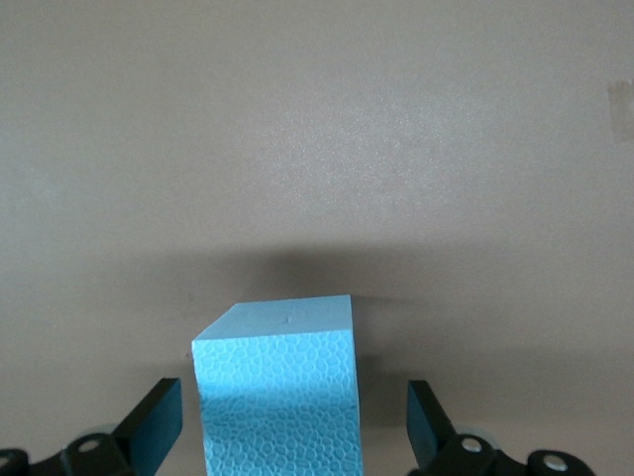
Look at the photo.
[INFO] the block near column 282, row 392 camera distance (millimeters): 131
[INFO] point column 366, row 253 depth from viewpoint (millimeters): 191
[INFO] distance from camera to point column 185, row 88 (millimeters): 189
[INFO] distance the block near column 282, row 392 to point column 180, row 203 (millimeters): 111
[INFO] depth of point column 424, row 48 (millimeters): 181
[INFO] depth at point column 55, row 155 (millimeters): 196
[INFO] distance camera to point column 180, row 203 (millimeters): 194
